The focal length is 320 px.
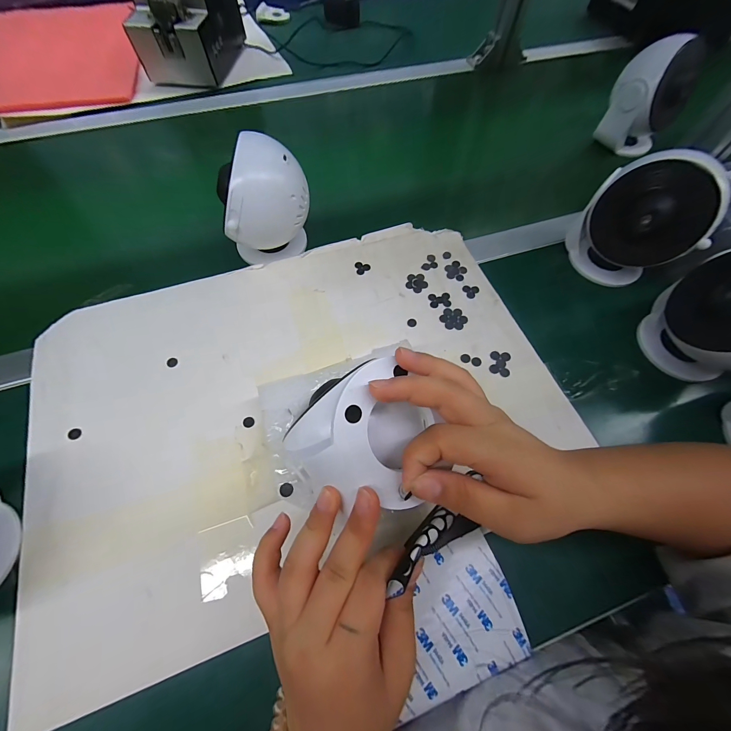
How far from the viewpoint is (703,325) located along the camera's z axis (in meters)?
0.293

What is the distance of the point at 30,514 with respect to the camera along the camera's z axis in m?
0.266

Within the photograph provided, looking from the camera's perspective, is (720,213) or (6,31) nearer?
(720,213)

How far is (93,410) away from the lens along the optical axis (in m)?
0.304

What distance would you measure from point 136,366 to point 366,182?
3.581 feet

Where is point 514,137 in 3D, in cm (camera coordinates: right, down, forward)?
(34.8, -53.1, 73.5)

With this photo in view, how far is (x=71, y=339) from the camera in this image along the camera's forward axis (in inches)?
12.98

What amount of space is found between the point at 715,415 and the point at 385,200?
41.35 inches

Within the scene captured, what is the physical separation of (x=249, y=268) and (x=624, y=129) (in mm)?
592

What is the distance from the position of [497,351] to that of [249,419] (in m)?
0.264

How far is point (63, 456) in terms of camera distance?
0.938 feet

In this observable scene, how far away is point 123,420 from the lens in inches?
11.86

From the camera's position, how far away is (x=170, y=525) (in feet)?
0.870

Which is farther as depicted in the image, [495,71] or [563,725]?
[495,71]

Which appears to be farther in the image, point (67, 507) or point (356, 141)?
point (356, 141)

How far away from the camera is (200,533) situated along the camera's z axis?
0.859 ft

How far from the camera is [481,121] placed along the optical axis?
0.731 meters

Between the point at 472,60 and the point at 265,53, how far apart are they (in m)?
0.406

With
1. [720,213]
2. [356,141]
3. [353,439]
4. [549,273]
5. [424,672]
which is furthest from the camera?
[356,141]

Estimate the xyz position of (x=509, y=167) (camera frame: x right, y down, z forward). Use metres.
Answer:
(0.345, -0.475, 0.755)

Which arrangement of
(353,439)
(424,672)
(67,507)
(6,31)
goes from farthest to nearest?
1. (6,31)
2. (67,507)
3. (424,672)
4. (353,439)

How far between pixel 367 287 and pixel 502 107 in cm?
64.7

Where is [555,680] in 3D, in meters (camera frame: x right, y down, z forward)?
(0.125, 0.208, 0.208)
